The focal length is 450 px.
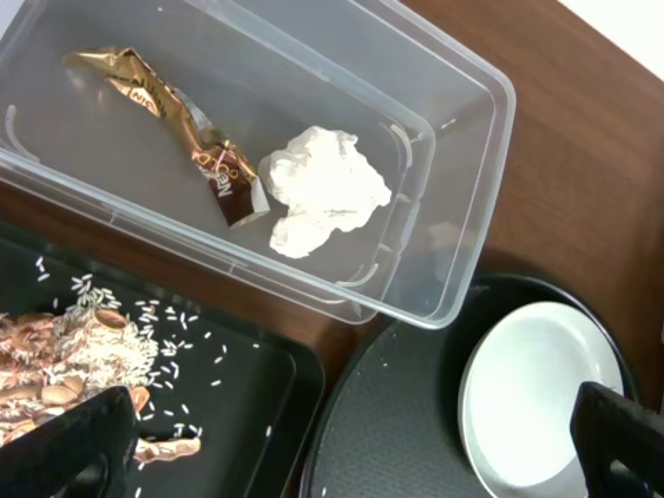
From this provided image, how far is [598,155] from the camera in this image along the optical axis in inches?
18.91

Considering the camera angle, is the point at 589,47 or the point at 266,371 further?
the point at 589,47

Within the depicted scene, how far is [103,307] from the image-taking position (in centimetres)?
30.3

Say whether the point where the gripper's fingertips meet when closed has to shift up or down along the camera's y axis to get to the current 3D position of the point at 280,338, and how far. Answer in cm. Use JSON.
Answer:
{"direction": "down", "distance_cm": 3.2}

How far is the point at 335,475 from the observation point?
0.344 meters

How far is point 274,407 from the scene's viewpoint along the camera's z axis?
1.101ft

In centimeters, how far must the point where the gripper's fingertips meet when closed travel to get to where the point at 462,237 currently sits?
21.8

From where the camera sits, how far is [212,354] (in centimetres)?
32.4

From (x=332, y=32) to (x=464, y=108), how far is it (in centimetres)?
11.5

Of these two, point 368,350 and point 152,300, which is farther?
point 368,350

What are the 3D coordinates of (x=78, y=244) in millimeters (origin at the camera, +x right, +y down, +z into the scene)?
(-168, -3, 306)

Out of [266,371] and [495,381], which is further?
[495,381]

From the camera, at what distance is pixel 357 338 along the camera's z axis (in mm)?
363

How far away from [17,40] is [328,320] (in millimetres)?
286

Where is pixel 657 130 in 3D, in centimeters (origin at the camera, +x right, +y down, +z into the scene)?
(39.6, -14.4, 51.9)

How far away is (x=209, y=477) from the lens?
0.316 m

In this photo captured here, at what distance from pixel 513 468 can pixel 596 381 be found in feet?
0.407

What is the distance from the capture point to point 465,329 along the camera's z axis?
39.4 cm

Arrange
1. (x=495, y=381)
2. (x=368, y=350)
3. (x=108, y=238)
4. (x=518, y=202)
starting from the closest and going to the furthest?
(x=108, y=238) → (x=368, y=350) → (x=495, y=381) → (x=518, y=202)

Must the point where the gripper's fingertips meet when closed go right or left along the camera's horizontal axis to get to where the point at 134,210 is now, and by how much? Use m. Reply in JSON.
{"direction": "left", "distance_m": 0.101}

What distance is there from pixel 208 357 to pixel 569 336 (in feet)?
1.095

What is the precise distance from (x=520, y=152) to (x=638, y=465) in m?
0.419

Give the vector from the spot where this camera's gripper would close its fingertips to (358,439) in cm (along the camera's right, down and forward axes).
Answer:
(1.7, 11.6, 25.7)

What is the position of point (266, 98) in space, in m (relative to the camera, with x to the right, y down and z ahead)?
(-0.051, -0.118, 0.357)

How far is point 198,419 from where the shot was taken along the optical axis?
31.7 centimetres

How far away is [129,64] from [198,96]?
0.189ft

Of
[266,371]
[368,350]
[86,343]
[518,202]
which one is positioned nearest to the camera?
[86,343]
